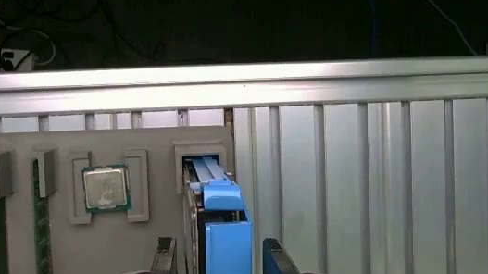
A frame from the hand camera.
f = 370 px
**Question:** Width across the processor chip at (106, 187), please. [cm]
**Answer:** About 3.5 cm

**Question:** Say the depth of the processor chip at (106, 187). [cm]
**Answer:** About 29.5 cm

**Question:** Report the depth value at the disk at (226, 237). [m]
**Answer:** About 0.160 m

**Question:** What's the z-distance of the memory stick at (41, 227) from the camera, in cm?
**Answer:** About 28.7 cm

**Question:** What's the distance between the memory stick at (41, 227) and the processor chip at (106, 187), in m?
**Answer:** About 0.059 m

